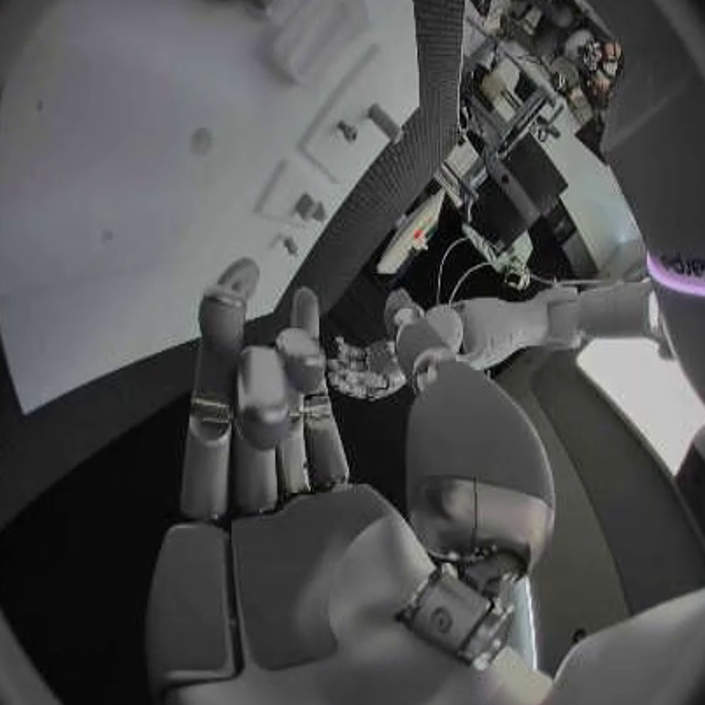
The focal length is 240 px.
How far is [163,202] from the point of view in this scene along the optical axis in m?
0.11

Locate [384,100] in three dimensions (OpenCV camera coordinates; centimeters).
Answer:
(3.8, -23.5, 21.2)

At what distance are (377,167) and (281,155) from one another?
221mm

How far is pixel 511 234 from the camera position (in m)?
1.01

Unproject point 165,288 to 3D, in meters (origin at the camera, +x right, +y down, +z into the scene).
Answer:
(-0.166, -0.046, 0.166)

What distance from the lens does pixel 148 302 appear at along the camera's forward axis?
15.5 cm

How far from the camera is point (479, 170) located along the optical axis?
0.97 meters

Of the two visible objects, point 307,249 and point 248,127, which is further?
point 307,249

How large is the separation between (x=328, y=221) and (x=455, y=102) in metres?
0.33

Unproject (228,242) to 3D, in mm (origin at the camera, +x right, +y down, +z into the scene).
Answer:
(-124, -88, 205)

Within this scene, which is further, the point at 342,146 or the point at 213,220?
the point at 342,146

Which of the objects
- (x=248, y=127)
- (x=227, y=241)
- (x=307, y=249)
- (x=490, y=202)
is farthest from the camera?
(x=490, y=202)

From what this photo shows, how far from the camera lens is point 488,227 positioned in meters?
1.08

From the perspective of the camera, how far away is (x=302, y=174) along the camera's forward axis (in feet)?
0.72

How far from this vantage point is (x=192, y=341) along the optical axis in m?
0.26

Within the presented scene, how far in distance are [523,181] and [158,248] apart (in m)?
1.44

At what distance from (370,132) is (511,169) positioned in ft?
3.91

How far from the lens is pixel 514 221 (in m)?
0.98

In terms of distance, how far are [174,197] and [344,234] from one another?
14.28 inches

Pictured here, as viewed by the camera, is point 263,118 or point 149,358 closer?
point 263,118

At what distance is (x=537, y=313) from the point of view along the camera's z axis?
0.40m

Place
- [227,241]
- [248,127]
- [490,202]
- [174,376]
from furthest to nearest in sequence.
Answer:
[490,202] > [174,376] > [227,241] > [248,127]

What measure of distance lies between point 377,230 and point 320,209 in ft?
1.20
